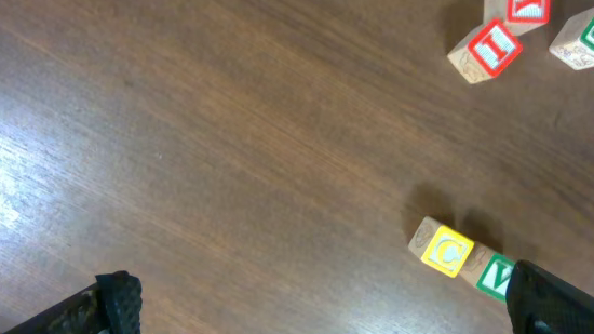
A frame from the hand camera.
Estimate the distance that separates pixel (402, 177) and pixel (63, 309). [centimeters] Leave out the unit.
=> 24.0
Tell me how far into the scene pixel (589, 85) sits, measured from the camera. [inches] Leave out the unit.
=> 10.5
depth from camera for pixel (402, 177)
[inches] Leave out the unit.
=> 10.7
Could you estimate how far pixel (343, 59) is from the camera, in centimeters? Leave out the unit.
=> 26.5
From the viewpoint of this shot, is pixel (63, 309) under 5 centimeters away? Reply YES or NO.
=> NO
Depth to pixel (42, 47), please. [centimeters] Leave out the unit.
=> 26.4
